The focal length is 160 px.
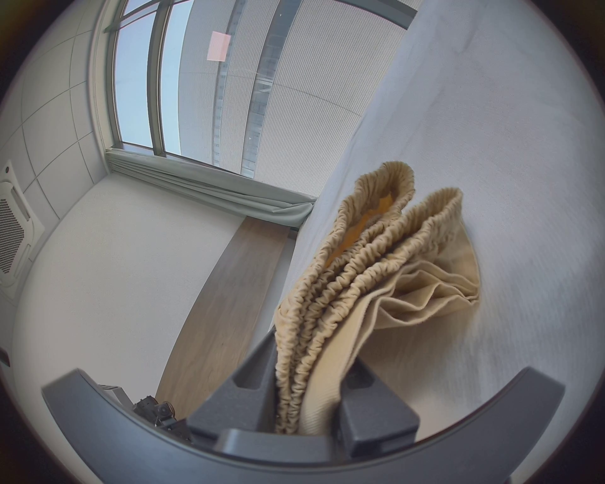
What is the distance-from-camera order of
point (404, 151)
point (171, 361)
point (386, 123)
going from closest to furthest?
1. point (404, 151)
2. point (386, 123)
3. point (171, 361)

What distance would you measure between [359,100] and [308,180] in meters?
0.61

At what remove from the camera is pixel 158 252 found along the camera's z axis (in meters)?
0.95

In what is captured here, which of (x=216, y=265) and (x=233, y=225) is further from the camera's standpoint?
(x=233, y=225)

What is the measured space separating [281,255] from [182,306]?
0.75 m

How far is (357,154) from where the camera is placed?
0.50 metres

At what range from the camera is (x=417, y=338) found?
0.348ft

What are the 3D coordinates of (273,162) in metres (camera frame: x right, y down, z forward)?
(-0.190, -0.567, 1.070)

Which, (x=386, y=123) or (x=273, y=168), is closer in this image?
(x=386, y=123)

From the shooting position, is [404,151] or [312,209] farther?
[312,209]

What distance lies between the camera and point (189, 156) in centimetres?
117.0

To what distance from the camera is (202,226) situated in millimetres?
1183

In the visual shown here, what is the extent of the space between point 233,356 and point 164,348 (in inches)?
16.04

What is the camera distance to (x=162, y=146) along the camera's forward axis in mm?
1107

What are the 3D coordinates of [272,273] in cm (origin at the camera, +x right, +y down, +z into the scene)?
(-19.3, 20.8, 109.2)

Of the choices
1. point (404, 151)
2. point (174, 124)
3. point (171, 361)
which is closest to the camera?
point (404, 151)

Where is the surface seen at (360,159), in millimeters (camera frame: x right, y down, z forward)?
(179, -250, 444)

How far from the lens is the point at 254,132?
94.9cm

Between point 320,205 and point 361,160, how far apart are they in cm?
42.3

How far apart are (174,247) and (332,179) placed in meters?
1.17

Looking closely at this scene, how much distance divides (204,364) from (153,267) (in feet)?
2.39

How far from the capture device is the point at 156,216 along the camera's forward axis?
1100 mm

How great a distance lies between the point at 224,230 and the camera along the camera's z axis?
1221 millimetres
